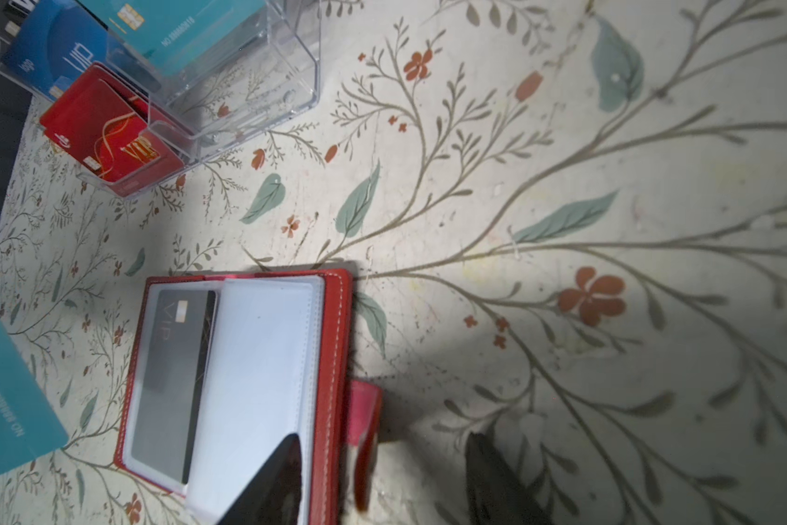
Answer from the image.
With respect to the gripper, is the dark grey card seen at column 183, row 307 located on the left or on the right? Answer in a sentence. From the hand's current position, the dark grey card seen at column 183, row 307 is to the left.
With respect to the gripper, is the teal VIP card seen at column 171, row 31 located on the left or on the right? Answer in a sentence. From the hand's current position, the teal VIP card seen at column 171, row 31 is to the left.
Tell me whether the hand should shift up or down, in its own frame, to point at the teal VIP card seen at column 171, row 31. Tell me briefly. Go up.
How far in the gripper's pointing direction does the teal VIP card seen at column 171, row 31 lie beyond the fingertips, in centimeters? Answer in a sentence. The forward offset of the teal VIP card seen at column 171, row 31 from the gripper's fingertips along the approach axis is 13.6 cm.
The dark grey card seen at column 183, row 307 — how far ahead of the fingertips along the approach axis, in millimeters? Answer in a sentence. Looking down the gripper's axis, the fingertips are behind the dark grey card seen at column 183, row 307 by 83 mm.
